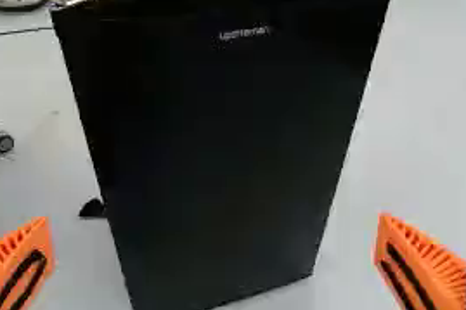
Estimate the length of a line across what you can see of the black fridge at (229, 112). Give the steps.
Real size ≈ 44.7 cm
Edges: (82, 123), (359, 103)
Apparent size = sqrt((359 - 82)^2 + (123 - 103)^2) = 278 px
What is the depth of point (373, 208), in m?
1.253
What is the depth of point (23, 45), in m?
2.053
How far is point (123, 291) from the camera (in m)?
1.055
